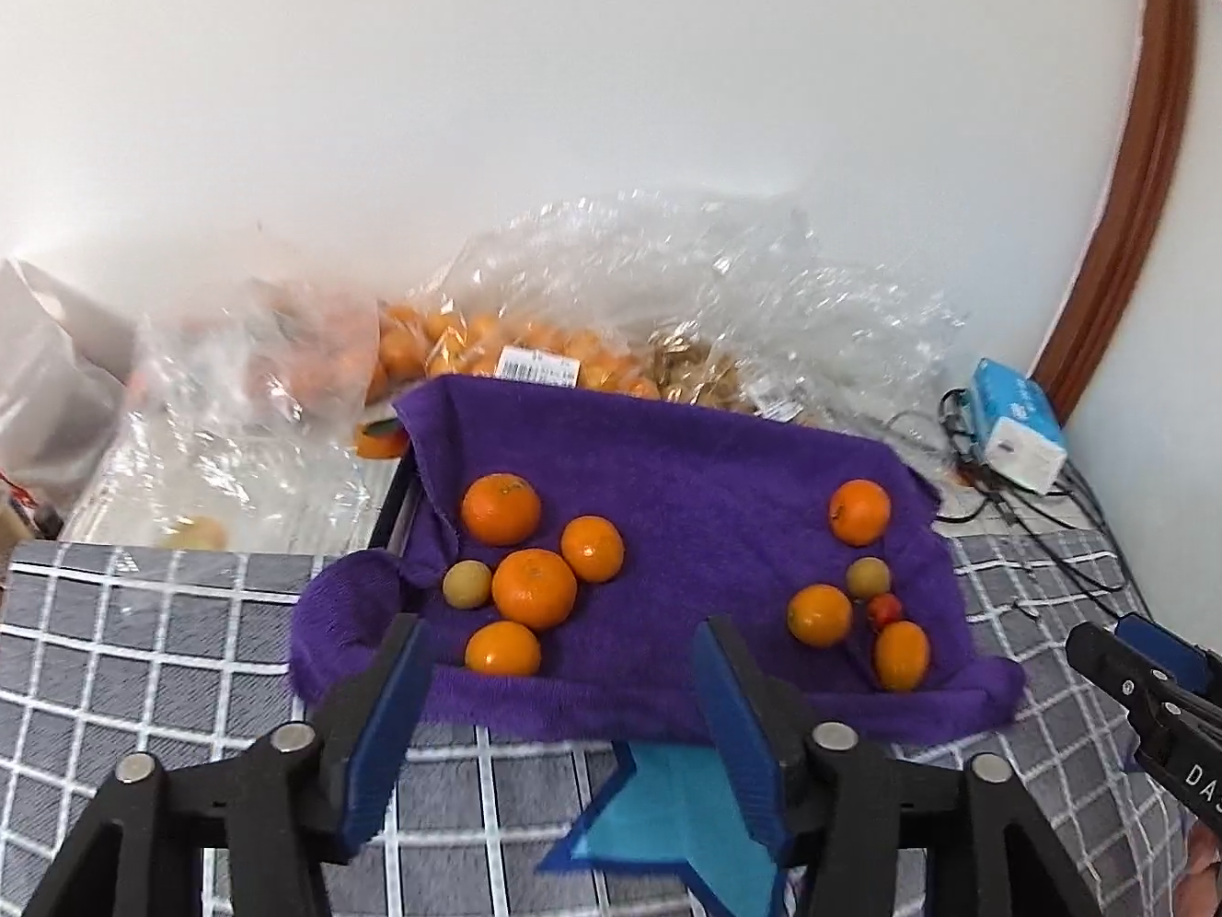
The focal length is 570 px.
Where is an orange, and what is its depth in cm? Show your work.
Position in the image: (534, 588)
Edges: (495, 571), (573, 603)
Span in the image = √((573 - 495)² + (603 - 571)²) = 84 px
Real span ≈ 3.9 cm
Depth = focal length × real span / span in the image = 570 × 3.9 / 84 = 26.5 cm
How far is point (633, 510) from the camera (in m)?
0.332
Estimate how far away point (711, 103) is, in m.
0.352
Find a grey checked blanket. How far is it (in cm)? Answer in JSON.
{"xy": [124, 650], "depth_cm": 21.7}
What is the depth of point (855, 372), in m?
0.426
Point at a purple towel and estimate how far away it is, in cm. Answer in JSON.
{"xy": [718, 501], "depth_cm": 34.7}
